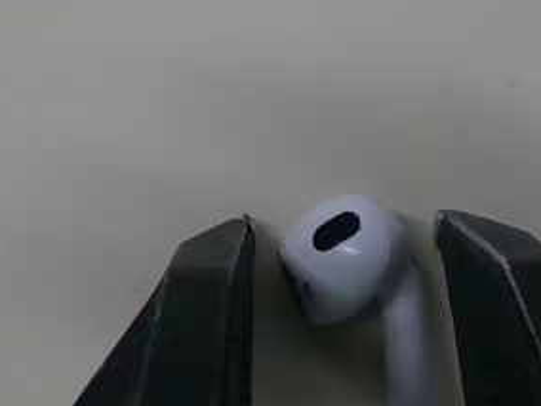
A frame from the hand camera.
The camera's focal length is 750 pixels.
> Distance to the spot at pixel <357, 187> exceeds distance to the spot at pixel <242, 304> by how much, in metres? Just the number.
0.021
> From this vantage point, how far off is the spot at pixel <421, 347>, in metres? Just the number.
0.096
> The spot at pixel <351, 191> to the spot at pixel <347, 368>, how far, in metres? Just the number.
0.023
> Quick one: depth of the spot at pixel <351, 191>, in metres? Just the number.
0.102
